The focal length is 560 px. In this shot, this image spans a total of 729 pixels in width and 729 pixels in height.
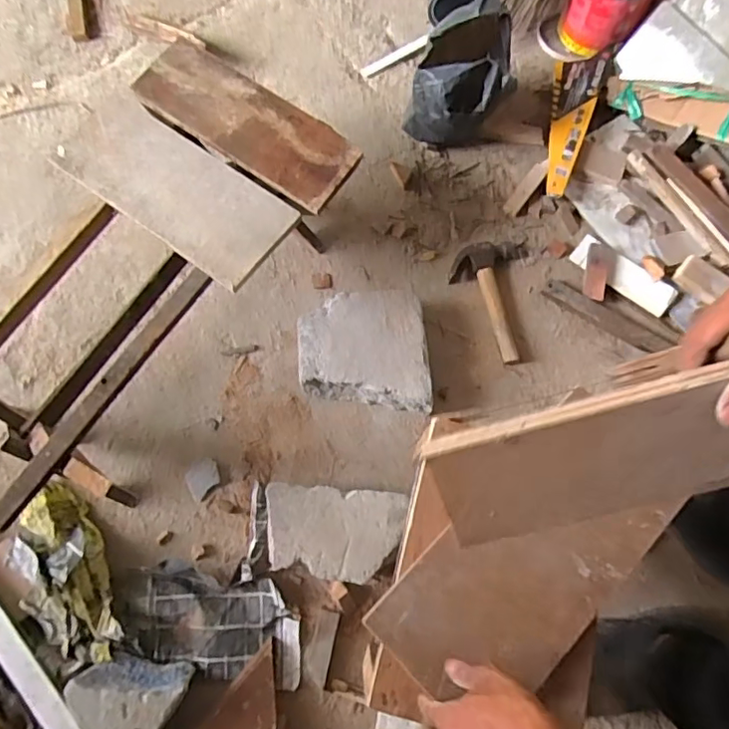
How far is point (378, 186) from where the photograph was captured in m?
1.016

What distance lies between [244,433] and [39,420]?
11.16 inches

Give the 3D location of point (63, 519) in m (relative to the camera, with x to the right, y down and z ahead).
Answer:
(-0.441, 0.227, 0.819)

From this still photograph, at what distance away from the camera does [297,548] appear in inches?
30.39

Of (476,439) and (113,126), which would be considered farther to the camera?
(113,126)

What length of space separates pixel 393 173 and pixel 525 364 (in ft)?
1.366

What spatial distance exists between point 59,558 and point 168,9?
43.21 inches

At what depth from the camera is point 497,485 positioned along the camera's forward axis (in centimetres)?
45.1

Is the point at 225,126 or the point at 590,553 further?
the point at 225,126

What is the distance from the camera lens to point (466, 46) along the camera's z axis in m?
0.905

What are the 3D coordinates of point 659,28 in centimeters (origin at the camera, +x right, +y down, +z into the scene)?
(53.7, -61.1, 101.6)

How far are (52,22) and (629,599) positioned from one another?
151.9 centimetres

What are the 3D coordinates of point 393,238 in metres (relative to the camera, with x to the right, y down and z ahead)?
(0.052, -0.223, 0.989)

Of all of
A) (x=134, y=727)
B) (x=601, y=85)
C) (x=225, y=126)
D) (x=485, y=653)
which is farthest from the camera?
(x=601, y=85)

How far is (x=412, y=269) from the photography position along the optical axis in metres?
0.974

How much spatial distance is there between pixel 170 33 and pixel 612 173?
34.93 inches

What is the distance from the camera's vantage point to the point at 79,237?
0.786m

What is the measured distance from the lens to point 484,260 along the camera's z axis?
956 mm

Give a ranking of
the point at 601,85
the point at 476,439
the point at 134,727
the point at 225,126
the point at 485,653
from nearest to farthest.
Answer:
the point at 476,439 → the point at 485,653 → the point at 134,727 → the point at 225,126 → the point at 601,85

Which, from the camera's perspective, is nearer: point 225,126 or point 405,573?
point 405,573

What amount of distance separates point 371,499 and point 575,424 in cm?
43.9

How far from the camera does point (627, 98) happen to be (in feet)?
3.392

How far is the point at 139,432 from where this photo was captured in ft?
2.869
